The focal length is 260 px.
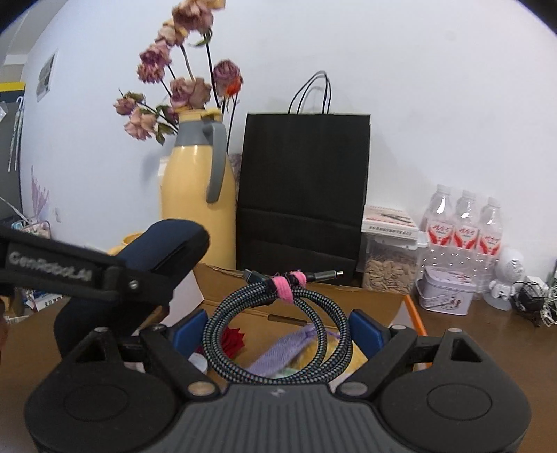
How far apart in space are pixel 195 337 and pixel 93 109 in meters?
1.210

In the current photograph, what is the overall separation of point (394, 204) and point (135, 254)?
514mm

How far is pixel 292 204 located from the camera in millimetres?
491

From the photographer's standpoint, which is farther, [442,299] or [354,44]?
[354,44]

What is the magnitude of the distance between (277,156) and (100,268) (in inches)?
17.54

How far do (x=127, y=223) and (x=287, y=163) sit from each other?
27.66 inches

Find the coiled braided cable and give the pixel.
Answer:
[278,324]

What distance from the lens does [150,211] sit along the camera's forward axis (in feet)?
2.589

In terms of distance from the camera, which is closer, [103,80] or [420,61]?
[420,61]

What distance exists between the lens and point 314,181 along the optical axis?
1.514ft

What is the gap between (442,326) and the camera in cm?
36.4

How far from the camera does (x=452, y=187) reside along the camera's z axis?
44.3 cm

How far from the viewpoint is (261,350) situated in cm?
31.4

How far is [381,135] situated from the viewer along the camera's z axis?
48.5 centimetres

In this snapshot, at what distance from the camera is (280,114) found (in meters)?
0.458

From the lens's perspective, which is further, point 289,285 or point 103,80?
point 103,80

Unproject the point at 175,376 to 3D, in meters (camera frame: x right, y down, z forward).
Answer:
(-0.028, 0.033, 0.059)

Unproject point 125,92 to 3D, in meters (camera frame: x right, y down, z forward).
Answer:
(-0.568, -0.587, 0.701)
